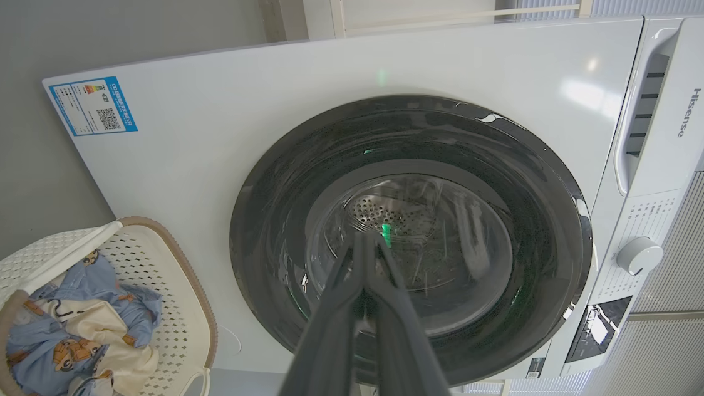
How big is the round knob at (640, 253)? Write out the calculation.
Physical size ≈ 5.0 cm
Endpoints: (627, 272), (651, 240)
Size in the image = √((651 − 627)² + (272 − 240)²) = 40 px
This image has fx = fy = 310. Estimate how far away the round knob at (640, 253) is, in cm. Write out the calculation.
Depth = focal length × physical size / size in the image = 310 × 5.0 / 40 = 38.8 cm
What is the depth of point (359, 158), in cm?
32.8
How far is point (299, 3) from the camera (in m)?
0.92
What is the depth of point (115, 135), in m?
0.36
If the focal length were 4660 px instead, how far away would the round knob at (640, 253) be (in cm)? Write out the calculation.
Depth = focal length × physical size / size in the image = 4660 × 5.0 / 40 = 582.5 cm
